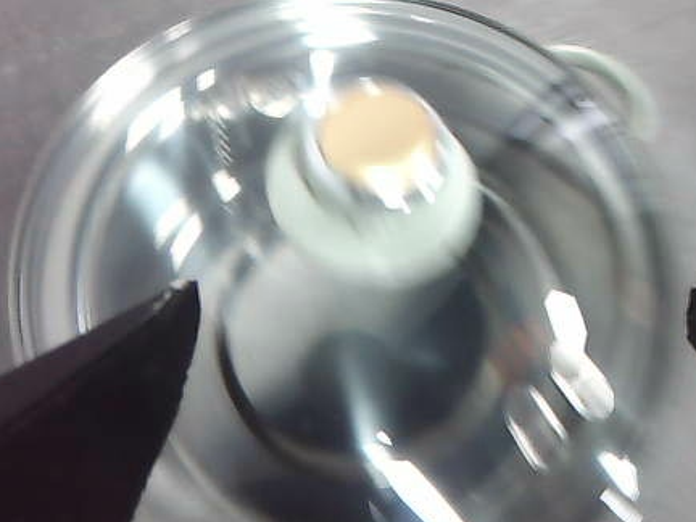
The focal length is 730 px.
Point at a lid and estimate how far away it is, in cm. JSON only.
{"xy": [342, 252], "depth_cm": 24.2}
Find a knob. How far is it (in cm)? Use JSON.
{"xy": [376, 171], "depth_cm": 22.9}
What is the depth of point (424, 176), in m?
0.238
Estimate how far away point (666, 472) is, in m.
0.379
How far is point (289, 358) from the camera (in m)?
0.353
